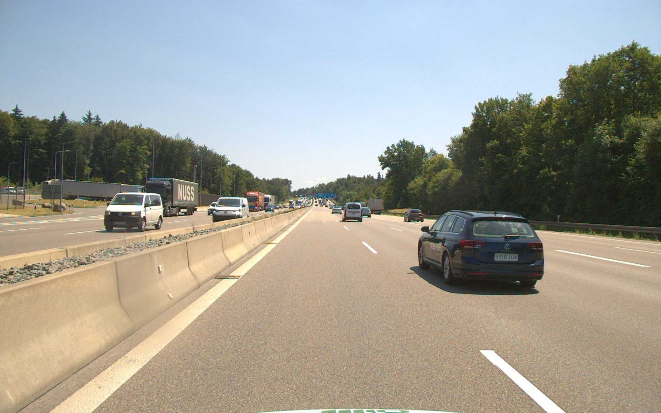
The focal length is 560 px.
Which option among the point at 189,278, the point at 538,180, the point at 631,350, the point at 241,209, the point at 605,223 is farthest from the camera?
the point at 538,180

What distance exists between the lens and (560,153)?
56333mm

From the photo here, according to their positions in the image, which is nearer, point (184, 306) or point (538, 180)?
point (184, 306)

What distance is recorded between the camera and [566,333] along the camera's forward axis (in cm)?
699

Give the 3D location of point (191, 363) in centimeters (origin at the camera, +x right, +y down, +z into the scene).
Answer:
(-140, 149, 540)

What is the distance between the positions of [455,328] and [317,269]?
6.53m

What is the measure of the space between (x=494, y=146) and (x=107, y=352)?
74.9 meters

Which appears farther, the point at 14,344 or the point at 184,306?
the point at 184,306

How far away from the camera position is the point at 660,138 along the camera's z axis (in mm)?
37120

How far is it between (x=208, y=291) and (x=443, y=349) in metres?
5.04

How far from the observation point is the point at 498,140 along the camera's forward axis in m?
76.2

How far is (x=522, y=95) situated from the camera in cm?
7304

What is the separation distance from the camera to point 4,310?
419 centimetres

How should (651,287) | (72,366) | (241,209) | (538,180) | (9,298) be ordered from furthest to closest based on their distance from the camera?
(538,180) → (241,209) → (651,287) → (72,366) → (9,298)

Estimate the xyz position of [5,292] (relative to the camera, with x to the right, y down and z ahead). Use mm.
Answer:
(-2602, 668, 4379)

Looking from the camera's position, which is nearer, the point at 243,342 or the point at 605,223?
the point at 243,342

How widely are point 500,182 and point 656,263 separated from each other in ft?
182

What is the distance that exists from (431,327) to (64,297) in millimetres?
4346

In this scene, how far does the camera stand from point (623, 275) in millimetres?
13436

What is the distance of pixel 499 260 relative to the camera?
8.97 metres

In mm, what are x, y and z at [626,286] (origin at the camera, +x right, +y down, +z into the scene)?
(5964, 1635, 11410)

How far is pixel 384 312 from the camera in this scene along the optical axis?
8.10m

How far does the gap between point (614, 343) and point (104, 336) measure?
565 cm
